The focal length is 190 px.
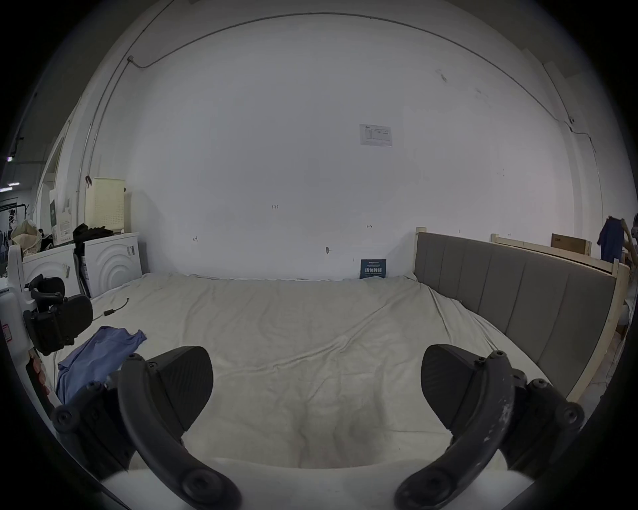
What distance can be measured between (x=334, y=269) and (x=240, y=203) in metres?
0.766

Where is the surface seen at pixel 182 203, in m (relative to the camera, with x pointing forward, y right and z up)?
(1.161, -1.041, 0.402)

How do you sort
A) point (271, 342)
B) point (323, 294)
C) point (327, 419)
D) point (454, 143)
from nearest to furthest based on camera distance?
point (327, 419) → point (271, 342) → point (323, 294) → point (454, 143)

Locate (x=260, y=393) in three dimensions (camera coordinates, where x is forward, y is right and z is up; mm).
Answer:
(329, -130, -303)

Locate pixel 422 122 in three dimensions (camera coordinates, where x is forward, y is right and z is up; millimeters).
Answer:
(1032, 762, 989)

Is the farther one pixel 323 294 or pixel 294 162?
pixel 294 162

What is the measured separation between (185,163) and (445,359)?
1686 millimetres

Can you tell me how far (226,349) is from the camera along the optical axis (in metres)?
0.458

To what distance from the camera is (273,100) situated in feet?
3.353

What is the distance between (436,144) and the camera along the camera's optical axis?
41.83 inches

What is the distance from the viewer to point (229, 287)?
38.20 inches

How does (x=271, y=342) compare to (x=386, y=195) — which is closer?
(x=271, y=342)

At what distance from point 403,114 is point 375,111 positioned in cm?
21.7

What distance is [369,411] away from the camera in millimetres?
287

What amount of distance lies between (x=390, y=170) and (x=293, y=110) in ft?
2.583

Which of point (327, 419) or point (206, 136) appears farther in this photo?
point (206, 136)

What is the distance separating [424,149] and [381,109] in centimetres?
42.5

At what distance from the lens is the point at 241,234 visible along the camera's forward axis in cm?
119.9

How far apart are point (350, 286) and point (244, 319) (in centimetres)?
59.0

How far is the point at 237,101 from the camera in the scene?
1016 millimetres

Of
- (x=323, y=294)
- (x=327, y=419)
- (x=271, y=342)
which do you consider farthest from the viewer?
(x=323, y=294)

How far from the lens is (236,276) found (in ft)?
4.080

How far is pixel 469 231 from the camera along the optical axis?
1168mm
